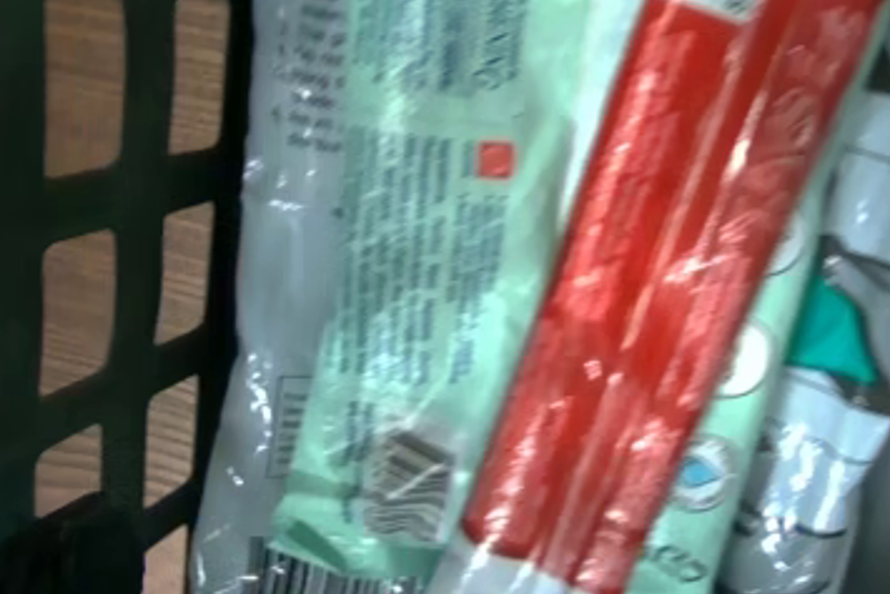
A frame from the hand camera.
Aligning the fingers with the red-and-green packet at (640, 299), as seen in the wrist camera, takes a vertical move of 0.015 m up.
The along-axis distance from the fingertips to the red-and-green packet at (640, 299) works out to 0.029 m.
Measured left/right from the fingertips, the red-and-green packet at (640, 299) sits 0.011 m to the right.
